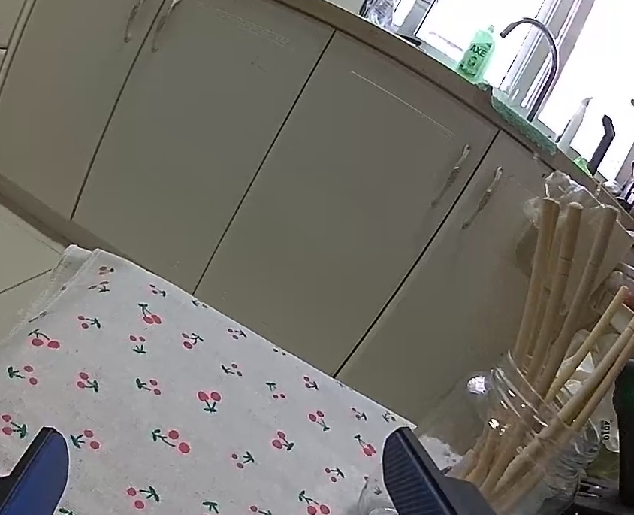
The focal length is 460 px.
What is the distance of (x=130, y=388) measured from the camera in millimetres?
202

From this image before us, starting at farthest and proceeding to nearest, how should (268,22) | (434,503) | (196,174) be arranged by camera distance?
(196,174)
(268,22)
(434,503)

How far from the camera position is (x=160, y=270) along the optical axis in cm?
104.8

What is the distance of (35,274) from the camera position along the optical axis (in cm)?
90.3

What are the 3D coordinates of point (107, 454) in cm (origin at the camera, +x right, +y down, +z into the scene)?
(-8.3, 8.0, 16.1)

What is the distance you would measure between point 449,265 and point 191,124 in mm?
618

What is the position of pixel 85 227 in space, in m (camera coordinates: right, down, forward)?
(-0.568, -0.085, 1.046)

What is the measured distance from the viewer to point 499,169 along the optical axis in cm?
88.0

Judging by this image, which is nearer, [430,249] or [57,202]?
[430,249]

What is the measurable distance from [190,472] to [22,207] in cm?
116.2

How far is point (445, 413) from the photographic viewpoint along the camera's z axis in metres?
0.205

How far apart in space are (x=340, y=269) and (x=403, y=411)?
370mm

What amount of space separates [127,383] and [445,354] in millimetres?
881

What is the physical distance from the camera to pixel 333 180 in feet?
3.075

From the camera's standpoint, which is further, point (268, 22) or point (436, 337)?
point (436, 337)

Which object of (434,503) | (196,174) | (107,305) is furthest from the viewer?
(196,174)

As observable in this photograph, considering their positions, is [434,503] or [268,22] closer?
[434,503]

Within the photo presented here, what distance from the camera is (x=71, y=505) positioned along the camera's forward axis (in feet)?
0.431

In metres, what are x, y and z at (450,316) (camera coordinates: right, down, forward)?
(0.290, 0.118, 0.965)

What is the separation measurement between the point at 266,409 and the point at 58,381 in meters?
0.119

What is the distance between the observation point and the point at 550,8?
136.4 centimetres

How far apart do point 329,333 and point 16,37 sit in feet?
3.594

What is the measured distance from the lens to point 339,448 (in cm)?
26.4
